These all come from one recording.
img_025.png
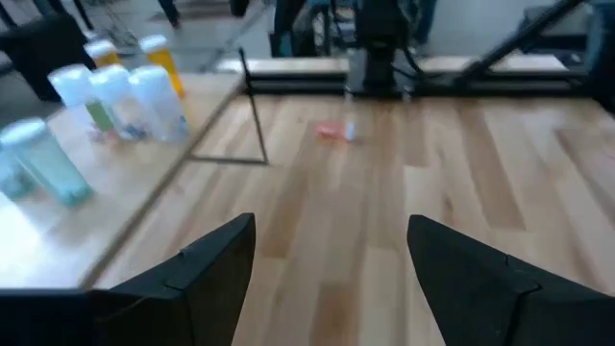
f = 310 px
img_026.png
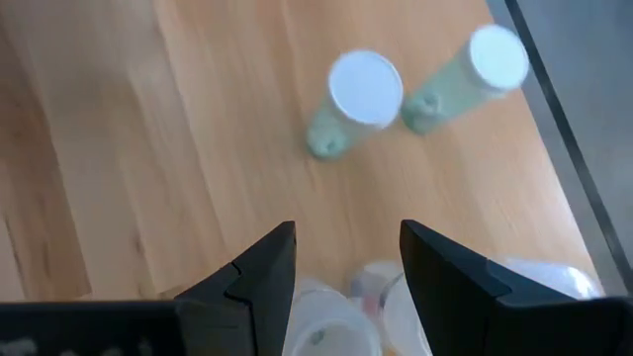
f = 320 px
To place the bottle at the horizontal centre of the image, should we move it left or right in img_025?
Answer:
right
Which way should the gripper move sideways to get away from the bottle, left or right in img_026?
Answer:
left
